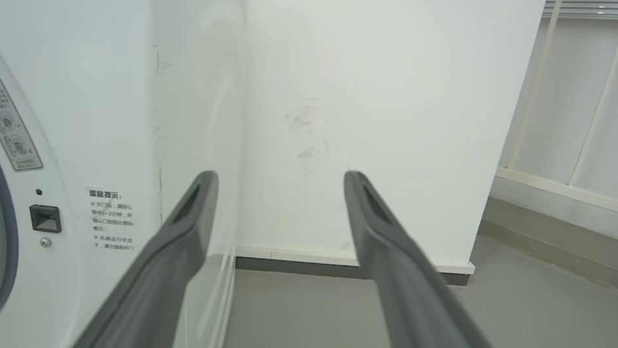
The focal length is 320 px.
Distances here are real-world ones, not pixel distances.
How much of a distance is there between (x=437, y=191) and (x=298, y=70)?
0.51 m

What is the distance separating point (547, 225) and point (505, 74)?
0.86 metres

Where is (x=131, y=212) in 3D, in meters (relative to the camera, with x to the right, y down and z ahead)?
(-0.127, 0.028, 0.219)

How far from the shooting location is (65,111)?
0.626 ft

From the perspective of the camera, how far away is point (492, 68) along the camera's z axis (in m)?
0.83

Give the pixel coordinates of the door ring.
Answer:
(1,244)

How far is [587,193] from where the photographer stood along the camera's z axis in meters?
1.31

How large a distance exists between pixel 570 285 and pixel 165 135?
136.7 centimetres

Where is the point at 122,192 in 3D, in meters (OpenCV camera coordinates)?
(-0.131, 0.013, 0.213)

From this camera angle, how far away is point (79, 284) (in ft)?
0.78

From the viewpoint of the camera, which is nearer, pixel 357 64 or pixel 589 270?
pixel 357 64

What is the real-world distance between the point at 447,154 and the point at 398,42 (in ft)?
1.06

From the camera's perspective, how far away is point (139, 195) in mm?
215

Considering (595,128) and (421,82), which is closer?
(421,82)

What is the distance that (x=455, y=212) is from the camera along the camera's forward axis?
3.148ft

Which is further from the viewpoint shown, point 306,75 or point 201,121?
point 306,75

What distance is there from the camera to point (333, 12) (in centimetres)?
77.0

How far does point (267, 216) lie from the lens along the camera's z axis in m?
0.94
